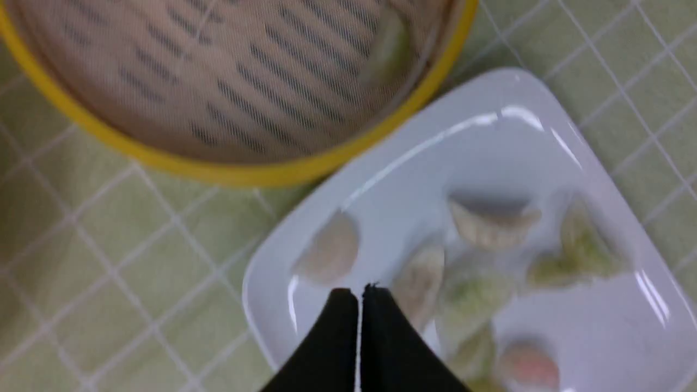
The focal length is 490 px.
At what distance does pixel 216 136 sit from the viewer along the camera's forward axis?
0.281 m

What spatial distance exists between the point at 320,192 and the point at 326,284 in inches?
2.28

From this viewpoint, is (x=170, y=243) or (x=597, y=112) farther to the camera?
(x=597, y=112)

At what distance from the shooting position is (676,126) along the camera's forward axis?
0.347 m

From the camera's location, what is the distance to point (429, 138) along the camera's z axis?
0.315m

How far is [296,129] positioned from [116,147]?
0.097 metres

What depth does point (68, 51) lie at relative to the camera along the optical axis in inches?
9.92

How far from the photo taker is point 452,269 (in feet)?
1.007

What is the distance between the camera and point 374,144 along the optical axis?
0.841ft

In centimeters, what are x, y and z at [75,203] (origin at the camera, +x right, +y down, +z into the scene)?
(-16.5, 0.0, 29.7)

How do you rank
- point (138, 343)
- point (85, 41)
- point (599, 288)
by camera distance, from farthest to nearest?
point (599, 288) → point (138, 343) → point (85, 41)

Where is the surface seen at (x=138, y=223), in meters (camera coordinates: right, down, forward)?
(-0.130, 0.013, 0.301)

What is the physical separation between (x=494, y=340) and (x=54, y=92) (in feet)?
0.921

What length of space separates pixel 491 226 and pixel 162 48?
0.723 ft

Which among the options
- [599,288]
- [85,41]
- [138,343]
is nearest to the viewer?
[85,41]

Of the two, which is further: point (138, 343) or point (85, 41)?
point (138, 343)

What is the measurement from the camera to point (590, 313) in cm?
32.7

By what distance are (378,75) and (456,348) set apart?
17.6 cm

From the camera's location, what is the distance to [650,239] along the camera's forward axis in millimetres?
319

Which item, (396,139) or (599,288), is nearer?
(396,139)

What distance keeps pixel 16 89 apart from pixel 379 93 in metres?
0.218

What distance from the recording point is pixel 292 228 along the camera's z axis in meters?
0.292

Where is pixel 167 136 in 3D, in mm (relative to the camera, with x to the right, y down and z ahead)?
(-98, -36, 264)
